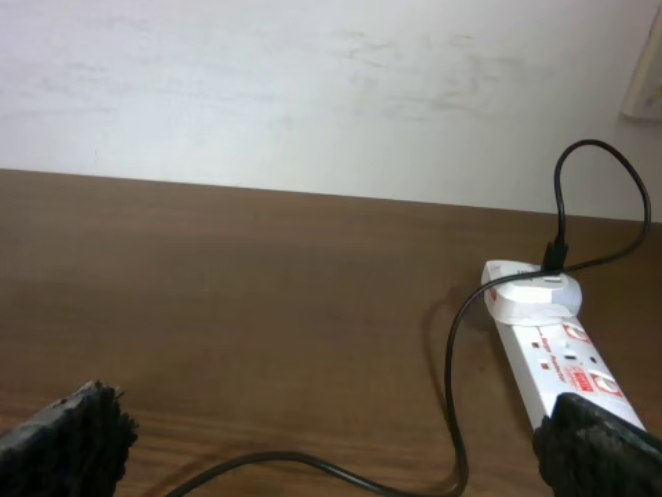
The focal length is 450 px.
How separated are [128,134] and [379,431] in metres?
0.517

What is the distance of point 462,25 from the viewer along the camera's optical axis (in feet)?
1.684

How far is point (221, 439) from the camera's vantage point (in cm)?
28.0

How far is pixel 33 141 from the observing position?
24.44 inches

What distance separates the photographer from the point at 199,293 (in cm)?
41.2

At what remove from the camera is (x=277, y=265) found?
460 millimetres

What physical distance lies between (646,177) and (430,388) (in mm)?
475

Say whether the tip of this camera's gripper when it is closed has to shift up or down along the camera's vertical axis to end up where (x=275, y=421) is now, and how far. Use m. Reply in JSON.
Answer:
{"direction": "down", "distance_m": 0.079}

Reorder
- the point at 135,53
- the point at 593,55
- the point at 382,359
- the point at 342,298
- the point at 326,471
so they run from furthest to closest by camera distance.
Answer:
the point at 135,53 > the point at 593,55 > the point at 342,298 > the point at 382,359 > the point at 326,471

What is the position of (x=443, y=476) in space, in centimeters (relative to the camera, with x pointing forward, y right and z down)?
(26.6, 6.8, 13.7)

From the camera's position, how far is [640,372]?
35.3 cm

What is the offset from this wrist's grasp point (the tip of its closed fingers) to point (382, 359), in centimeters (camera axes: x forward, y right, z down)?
(25.6, 3.9, 5.2)

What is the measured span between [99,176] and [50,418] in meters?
0.644

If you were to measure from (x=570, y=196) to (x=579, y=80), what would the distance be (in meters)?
0.154

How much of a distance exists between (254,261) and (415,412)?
23.2 centimetres

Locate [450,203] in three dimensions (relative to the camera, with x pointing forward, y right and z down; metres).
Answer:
(0.625, 0.167, -0.063)

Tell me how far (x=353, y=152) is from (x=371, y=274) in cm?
21.0

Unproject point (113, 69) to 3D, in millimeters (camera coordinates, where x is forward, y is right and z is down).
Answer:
(567, -275, -226)

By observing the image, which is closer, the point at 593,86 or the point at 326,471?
the point at 326,471

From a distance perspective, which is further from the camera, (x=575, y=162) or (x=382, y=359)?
(x=575, y=162)

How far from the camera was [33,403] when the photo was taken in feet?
0.969

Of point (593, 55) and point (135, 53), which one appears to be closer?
point (593, 55)

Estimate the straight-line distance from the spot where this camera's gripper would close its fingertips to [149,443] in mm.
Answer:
228

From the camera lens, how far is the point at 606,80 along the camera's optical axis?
530 millimetres

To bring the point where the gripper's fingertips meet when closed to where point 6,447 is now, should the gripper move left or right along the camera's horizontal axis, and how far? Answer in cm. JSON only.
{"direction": "left", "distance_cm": 4.9}

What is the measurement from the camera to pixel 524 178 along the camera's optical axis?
0.599 m

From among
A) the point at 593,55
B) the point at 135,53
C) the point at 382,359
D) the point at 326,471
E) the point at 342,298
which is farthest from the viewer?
the point at 135,53
